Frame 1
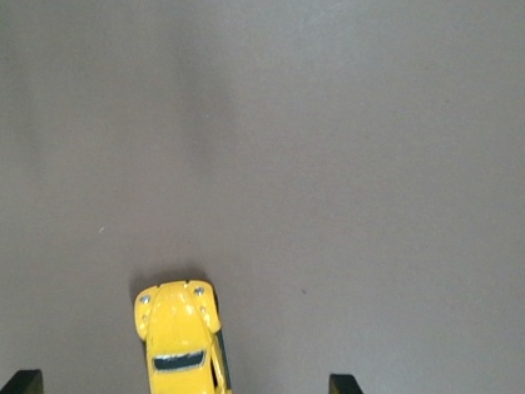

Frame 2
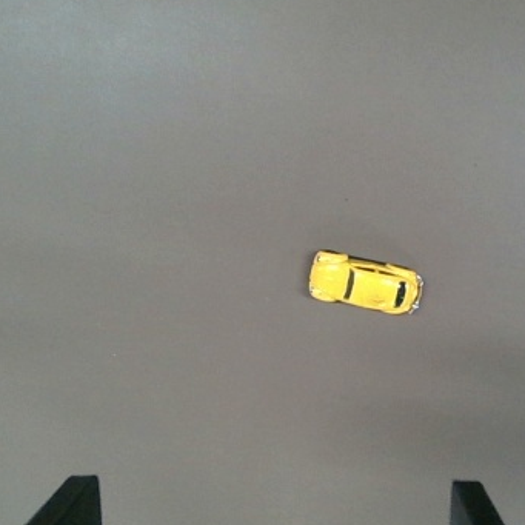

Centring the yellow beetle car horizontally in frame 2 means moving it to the left.
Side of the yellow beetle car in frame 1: left.
